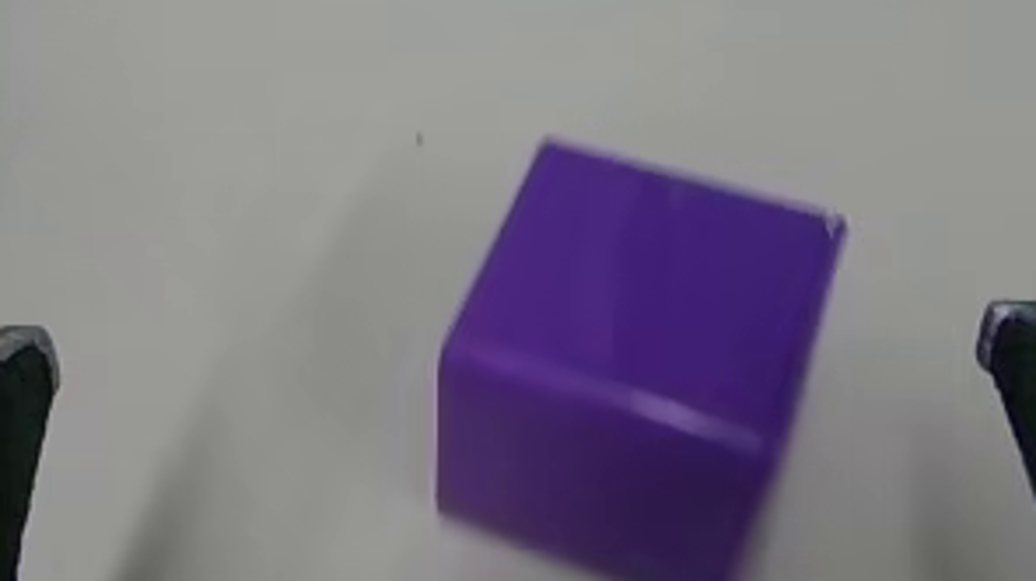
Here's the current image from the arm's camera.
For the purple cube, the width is 27 millimeters.
